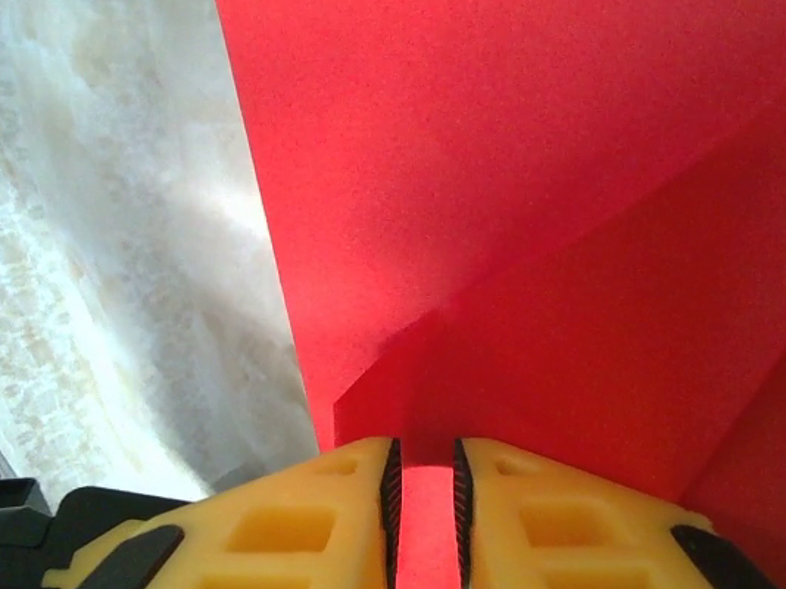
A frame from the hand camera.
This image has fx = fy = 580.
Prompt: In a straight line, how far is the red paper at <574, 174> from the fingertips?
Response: 0.054 m

